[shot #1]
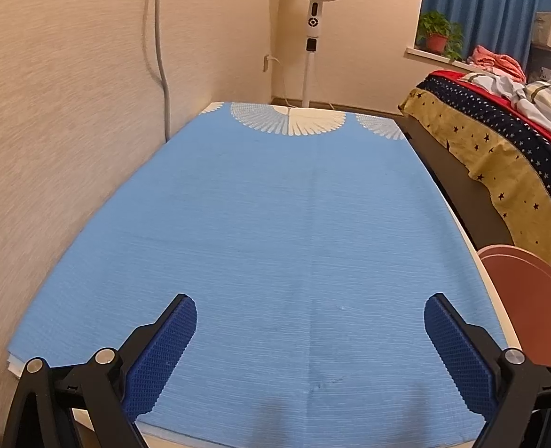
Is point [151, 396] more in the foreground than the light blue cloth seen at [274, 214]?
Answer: yes
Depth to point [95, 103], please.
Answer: About 11.0 inches.
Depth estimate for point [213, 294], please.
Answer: 9.9 inches from the camera.
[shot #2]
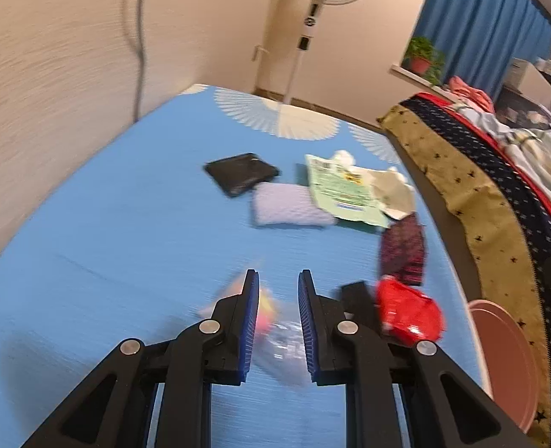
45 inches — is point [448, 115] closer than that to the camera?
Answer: yes
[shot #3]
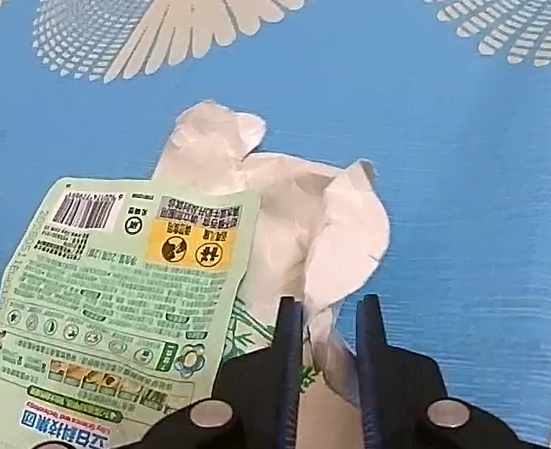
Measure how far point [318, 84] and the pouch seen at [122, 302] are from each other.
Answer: I get 4.9 inches.
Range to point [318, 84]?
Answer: 8.8 inches, roughly.
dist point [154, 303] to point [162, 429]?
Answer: About 3.8 inches.
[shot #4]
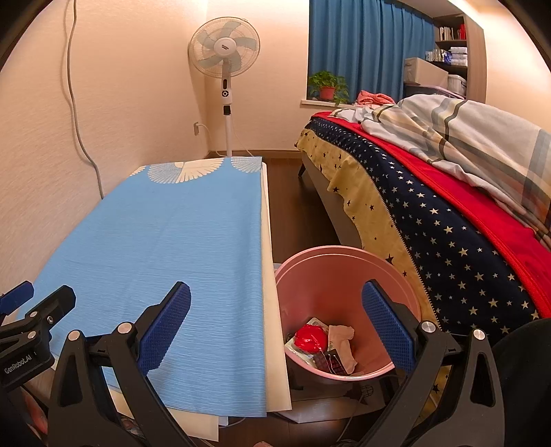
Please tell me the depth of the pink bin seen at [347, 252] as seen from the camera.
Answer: 15.0 inches from the camera.
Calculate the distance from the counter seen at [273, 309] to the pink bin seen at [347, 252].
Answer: My estimate is 8.3 inches.
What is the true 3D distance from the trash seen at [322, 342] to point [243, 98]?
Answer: Around 62.2 inches.
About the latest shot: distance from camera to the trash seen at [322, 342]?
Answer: 15.9 inches.
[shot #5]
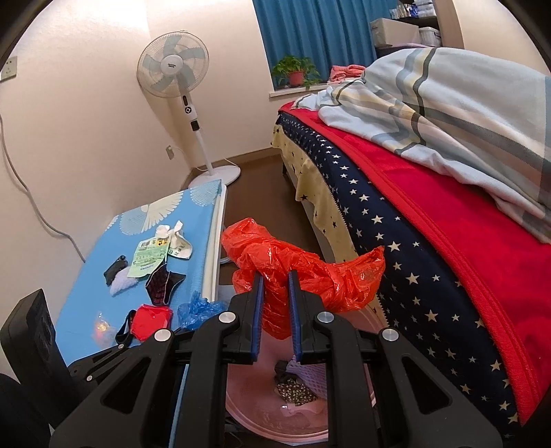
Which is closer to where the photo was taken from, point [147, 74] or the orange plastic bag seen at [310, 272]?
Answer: The closer one is the orange plastic bag seen at [310, 272].
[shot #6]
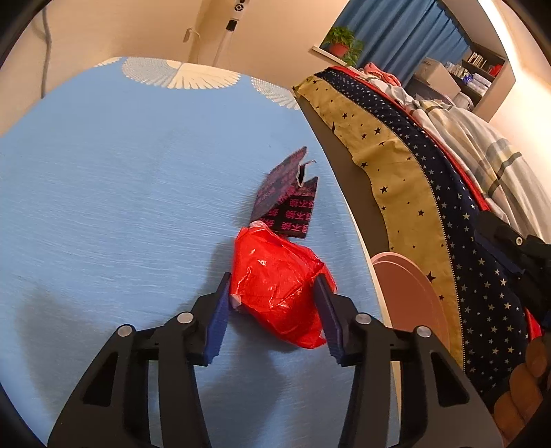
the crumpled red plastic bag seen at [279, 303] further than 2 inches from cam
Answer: yes
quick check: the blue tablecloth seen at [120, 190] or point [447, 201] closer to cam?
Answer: The blue tablecloth seen at [120, 190], I think.
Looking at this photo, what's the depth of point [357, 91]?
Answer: Point [357, 91] sits about 22.8 inches away.
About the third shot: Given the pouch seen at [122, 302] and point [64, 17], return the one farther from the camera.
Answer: Point [64, 17] is farther.
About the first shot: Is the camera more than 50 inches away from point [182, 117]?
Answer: no
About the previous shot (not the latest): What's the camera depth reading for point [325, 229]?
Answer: It's roughly 18.2 inches from the lens.
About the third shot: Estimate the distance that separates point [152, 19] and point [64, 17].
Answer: My estimate is 3.5 inches.
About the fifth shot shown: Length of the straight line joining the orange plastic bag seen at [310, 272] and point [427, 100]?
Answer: About 12.7 inches apart.
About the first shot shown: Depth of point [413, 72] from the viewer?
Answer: Roughly 53.9 inches from the viewpoint.
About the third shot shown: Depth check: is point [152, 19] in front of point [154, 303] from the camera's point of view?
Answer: no
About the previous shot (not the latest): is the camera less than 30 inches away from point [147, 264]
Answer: yes
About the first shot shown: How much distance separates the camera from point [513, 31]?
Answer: Maybe 53.6 inches.
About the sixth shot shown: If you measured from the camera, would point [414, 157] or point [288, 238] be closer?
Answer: Point [288, 238] is nearer.
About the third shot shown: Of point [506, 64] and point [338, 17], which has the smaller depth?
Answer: It looks like point [506, 64] is nearer.
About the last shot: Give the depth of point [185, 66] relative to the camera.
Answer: Maybe 12.3 inches.
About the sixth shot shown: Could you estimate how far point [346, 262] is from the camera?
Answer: That's 6.8 inches.
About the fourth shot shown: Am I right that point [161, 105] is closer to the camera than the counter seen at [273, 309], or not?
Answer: no
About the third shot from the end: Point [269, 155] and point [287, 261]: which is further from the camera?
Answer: Point [269, 155] is the farther one.
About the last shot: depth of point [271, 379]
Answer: Depth: 4.0 inches.
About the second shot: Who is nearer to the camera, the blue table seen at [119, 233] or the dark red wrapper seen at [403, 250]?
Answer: The blue table sits closer.
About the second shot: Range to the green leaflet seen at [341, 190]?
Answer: It's 12.5 inches away.
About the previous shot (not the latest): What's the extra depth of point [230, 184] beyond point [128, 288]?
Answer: 39.6 inches more distance.
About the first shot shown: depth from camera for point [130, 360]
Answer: The camera is 2.8 inches from point [130, 360].
